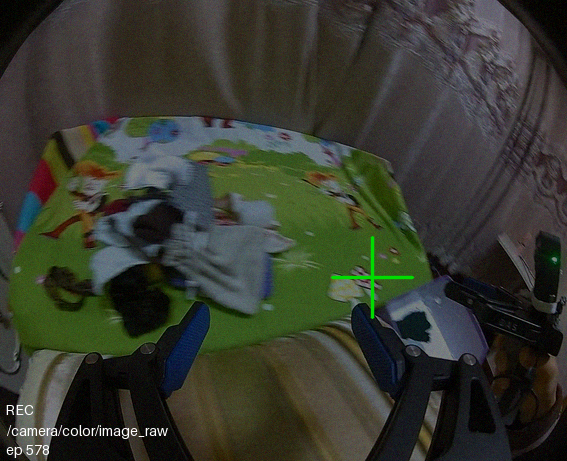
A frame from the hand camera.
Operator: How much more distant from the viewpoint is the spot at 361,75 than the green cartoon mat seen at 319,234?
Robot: About 0.085 m.
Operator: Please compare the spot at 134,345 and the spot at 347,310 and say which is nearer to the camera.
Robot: The spot at 134,345.
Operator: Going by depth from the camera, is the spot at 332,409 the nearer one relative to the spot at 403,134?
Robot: Yes.
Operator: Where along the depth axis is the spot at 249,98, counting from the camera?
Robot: About 0.546 m.
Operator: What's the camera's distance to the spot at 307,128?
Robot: About 0.703 m.
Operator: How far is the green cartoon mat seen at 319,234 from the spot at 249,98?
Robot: About 0.471 m.
